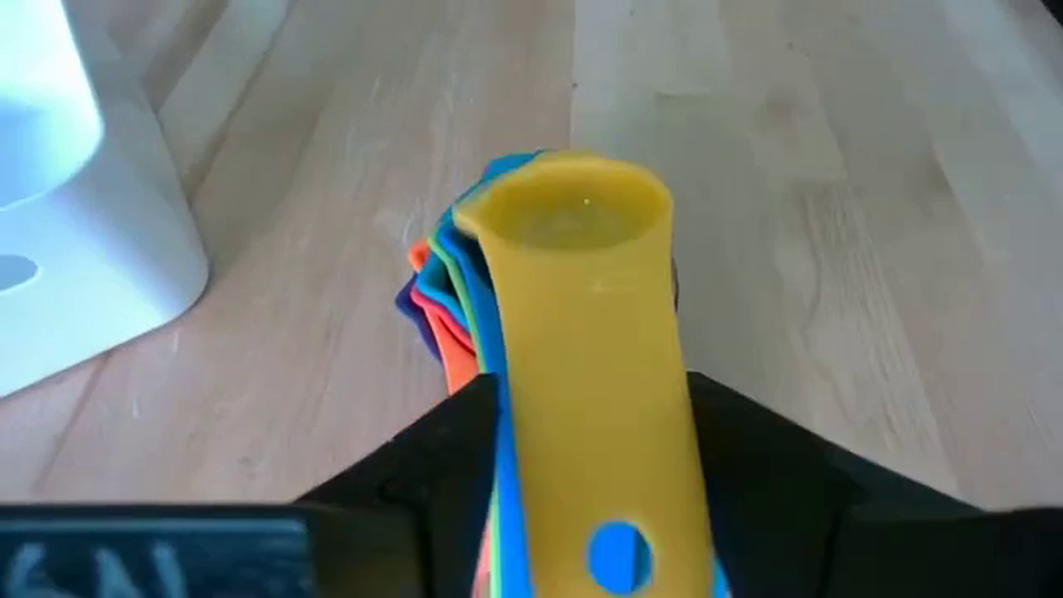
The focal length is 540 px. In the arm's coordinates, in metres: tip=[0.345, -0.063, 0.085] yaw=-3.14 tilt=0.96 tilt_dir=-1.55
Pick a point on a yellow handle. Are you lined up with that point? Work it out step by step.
Yellow handle: pixel (590, 374)
Where the gripper would land, going straight down: (586, 393)
Offset right in the picture ≈ 0.000 m
Offset up in the picture ≈ -0.005 m (as if seen from straight overhead; perspective puts the point's pixel above the landing spot)
Picture right, in the arm's axes = (cos(yaw), sin(yaw)) = (cos(-3.14), sin(-3.14)) = (-1.000, -0.002)
Picture up, in the arm's axes = (-sin(yaw), cos(yaw)) = (0.002, -1.000)
Move = offset right · picture right + offset up · picture up = 0.000 · (-1.000, -0.002) + (-0.005) · (0.002, -1.000) = (0.000, 0.005) m
New position = tip + move = (0.345, -0.063) + (0.000, 0.005) = (0.345, -0.058) m
Length of the move = √(0.000² + 0.005²) = 0.005 m
Lined up (within 0.02 m)? 0.005 < 0.02, so yes
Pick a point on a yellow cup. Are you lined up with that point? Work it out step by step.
Yellow cup: pixel (573, 211)
Where the gripper would land, going straight down: (586, 393)
Offset right in the picture ≈ -0.001 m
Offset up in the picture ≈ 0.035 m
Picture right, in the arm's axes = (cos(yaw), sin(yaw)) = (cos(-3.14), sin(-3.14)) = (-1.000, -0.002)
Picture up, in the arm's axes = (-sin(yaw), cos(yaw)) = (0.002, -1.000)
Move = offset right · picture right + offset up · picture up = -0.001 · (-1.000, -0.002) + 0.035 · (0.002, -1.000) = (0.001, -0.035) m
New position = tip + move = (0.345, -0.063) + (0.001, -0.035) = (0.346, -0.098) m
Length of the move = √(0.001² + (-0.035)²) = 0.035 m
Lined up (within 0.02 m)? 0.035 ≥ 0.02, so no
